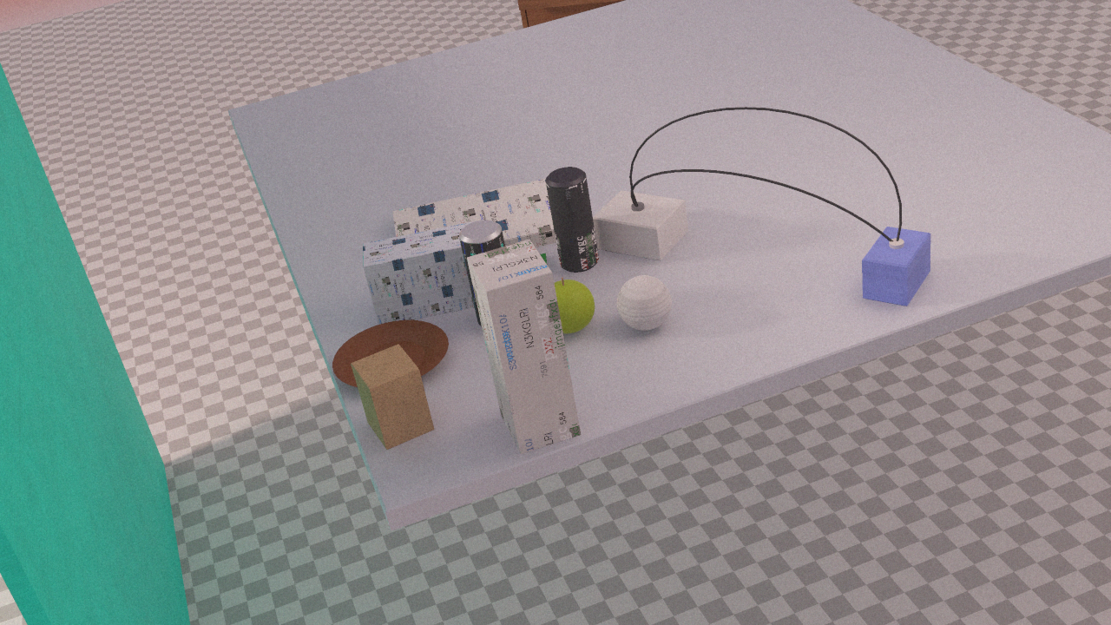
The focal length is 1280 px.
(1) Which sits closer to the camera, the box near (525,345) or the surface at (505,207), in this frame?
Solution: box near (525,345)
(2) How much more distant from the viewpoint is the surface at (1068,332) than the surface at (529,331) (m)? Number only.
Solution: 1.29
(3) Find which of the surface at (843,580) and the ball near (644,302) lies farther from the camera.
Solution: surface at (843,580)
